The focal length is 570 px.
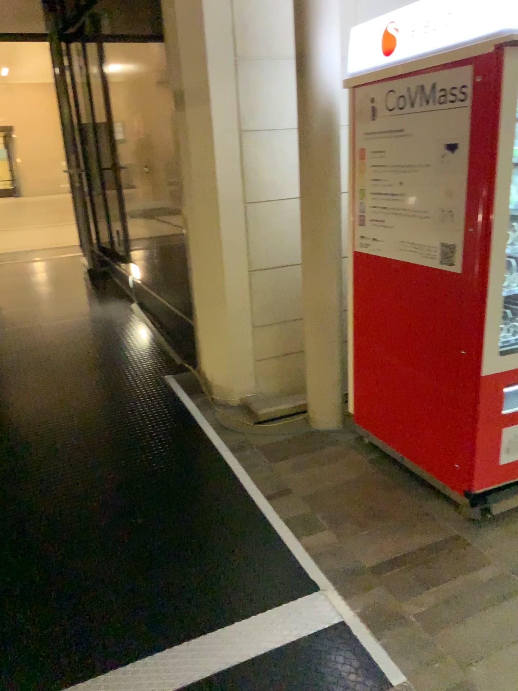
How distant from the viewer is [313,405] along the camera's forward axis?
3283mm

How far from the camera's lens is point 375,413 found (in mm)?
2977

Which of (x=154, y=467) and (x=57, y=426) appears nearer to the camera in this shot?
(x=154, y=467)

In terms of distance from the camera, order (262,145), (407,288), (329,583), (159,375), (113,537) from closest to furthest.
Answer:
(329,583) → (113,537) → (407,288) → (262,145) → (159,375)

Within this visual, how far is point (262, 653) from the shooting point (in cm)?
180

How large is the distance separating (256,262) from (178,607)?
2082mm

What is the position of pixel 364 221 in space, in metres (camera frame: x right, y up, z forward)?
(0.51, 0.56, 2.77)

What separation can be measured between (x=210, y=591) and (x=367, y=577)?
1.91ft

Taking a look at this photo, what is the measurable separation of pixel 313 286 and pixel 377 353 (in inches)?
20.0

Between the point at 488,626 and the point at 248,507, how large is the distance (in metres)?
1.02

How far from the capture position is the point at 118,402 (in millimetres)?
3467

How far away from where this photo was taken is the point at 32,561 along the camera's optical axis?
7.31 ft

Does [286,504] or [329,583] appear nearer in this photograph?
[329,583]

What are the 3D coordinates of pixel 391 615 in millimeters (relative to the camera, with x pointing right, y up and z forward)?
(455, -946, 1954)

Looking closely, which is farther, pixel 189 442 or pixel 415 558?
pixel 189 442

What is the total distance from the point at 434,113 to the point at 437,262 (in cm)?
57

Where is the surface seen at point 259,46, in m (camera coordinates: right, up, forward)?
(0.01, 1.61, 3.16)

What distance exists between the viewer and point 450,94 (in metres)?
2.11

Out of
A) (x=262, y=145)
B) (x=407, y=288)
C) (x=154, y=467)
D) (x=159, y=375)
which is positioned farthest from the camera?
(x=159, y=375)

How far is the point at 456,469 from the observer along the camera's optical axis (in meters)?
2.45

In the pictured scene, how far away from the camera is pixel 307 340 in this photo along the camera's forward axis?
10.4ft

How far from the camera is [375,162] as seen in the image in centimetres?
260

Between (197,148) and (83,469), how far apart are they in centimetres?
185
